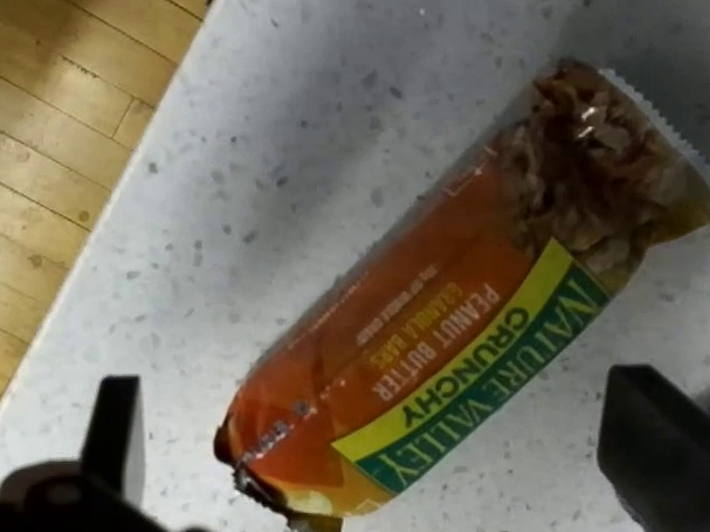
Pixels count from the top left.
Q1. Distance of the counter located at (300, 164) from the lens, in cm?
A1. 20.3cm

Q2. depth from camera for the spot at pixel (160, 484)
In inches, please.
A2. 8.5in

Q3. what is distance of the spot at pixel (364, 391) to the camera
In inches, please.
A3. 7.2in

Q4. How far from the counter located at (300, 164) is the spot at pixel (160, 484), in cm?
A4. 9.0cm

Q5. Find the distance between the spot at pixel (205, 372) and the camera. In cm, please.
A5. 21.2cm

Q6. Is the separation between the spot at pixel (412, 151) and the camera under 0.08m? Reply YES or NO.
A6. NO

